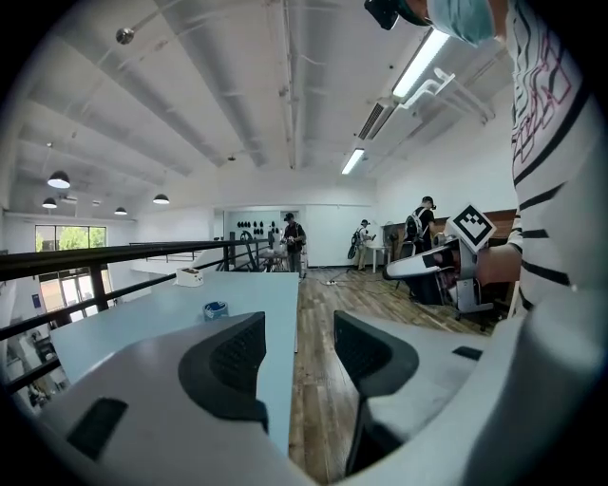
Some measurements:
Q1. From this vantage point, how far off is point (221, 126)? In m, please. Digits only.
A1. 2.74

Q2. does the camera sit more than 4 m from point (316, 121)
Write 1 for yes and 0 for no.
A2. 0

Q3. For this image, determine the depth of point (331, 337). In m, please. Digits only.
A3. 1.40

Q4. point (181, 193) or point (191, 303) nearer to camera
A4. point (191, 303)

Q5. Depth estimate for point (262, 186), please. In m, please. Digits only.
A5. 4.92

Q6. For this image, is point (308, 177) less than 8 m away from the camera? Write 1 for yes and 0 for no.
A6. 1

